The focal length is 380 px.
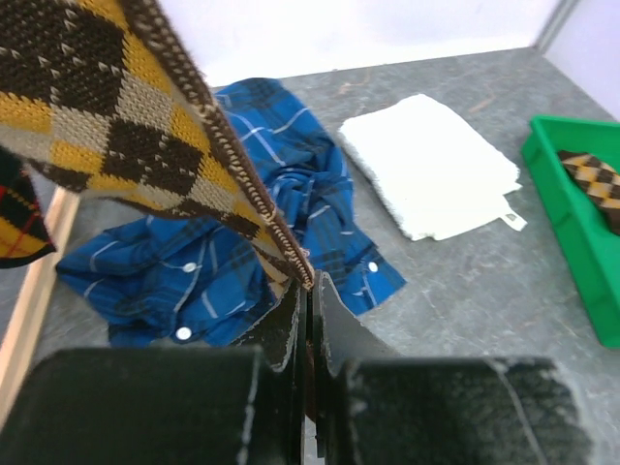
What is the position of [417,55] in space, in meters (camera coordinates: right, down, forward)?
(0.208, -0.366, 0.774)

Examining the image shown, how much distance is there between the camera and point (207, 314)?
0.37 meters

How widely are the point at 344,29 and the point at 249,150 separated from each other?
1.307 ft

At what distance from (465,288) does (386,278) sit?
107 mm

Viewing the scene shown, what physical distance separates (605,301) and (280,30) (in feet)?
2.02

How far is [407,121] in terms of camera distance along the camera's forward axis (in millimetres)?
589

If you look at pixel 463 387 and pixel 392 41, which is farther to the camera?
pixel 392 41

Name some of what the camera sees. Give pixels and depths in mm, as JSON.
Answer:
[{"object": "argyle sock", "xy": [97, 98], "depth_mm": 84}, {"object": "green tray", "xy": [581, 282], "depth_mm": 487}, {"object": "folded white towel", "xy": [431, 165], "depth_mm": 547}]

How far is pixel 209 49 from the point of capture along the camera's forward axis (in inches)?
24.42

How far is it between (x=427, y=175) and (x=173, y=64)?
0.50 meters

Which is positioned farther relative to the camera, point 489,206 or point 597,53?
point 597,53

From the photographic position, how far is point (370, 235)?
1.674 ft

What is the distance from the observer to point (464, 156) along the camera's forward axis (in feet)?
1.85

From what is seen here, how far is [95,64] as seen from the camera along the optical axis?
0.08m

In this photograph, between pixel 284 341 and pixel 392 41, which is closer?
pixel 284 341

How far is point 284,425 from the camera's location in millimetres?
56

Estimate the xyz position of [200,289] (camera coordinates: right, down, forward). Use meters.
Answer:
(-0.117, 0.056, 0.385)

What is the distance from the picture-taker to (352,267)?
430 millimetres
